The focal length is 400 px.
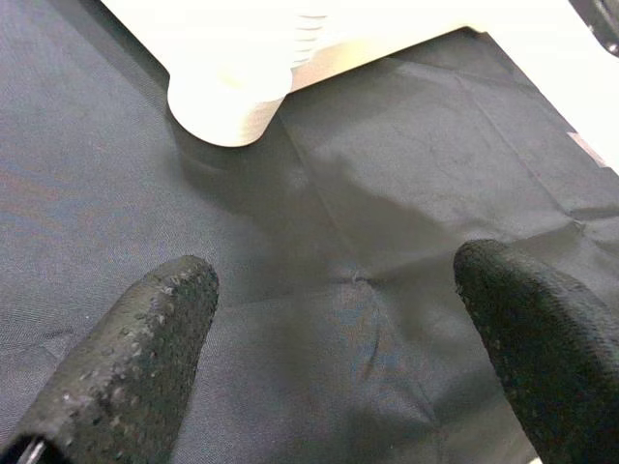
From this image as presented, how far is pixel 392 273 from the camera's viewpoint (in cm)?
24.6

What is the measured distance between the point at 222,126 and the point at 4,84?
0.11 metres

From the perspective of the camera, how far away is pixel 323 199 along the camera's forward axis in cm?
25.4

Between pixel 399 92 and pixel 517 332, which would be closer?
pixel 517 332

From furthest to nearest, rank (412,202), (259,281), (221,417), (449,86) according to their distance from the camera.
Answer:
(449,86) → (412,202) → (259,281) → (221,417)

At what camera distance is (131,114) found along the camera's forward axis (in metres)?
0.22

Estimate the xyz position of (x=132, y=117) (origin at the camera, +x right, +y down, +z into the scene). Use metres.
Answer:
(-0.102, -0.065, 0.221)

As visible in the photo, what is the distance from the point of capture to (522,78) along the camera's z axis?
490 millimetres

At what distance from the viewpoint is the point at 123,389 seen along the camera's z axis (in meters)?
0.06

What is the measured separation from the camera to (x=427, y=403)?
8.20 inches

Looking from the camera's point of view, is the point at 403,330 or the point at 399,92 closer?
the point at 403,330

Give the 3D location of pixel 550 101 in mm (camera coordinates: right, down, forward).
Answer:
(296, -165, 491)

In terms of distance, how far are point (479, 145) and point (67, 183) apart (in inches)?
13.24

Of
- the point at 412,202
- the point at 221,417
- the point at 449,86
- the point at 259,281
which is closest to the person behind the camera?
the point at 221,417

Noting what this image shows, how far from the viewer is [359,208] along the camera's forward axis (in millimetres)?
265

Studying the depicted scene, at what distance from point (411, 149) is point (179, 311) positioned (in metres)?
0.28

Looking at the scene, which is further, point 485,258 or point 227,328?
point 227,328

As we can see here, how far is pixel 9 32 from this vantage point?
21.4cm

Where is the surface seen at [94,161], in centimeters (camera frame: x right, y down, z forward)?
(-11.2, -3.6, 19.9)

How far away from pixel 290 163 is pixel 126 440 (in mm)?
213

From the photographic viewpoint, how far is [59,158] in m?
0.19

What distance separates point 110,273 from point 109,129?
0.276ft

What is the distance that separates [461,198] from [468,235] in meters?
0.04
